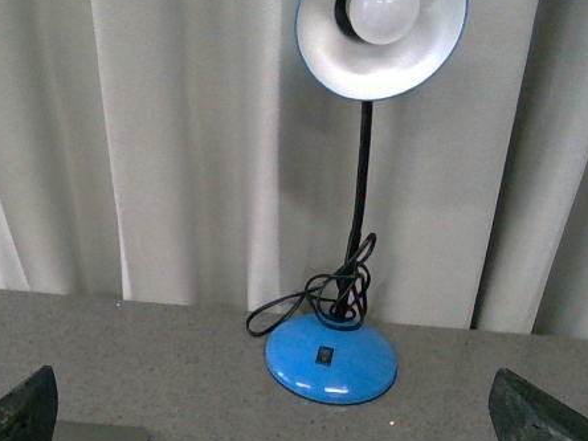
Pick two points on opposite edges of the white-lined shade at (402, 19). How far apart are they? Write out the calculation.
Physical size ≈ 11.4 cm
Opposite edges: (297, 19), (465, 19)
Apparent size = 465 - 297 = 168 px
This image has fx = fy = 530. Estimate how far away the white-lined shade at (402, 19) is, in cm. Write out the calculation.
Depth = focal length · physical size / apparent size = 530 · 11.4 / 168 = 36.0 cm
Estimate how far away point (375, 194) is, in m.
0.565
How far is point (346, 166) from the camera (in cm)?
57.1
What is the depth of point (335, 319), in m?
0.578
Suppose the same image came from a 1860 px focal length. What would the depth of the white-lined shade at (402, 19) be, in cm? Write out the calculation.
Depth = focal length · physical size / apparent size = 1860 · 11.4 / 168 = 126.2 cm
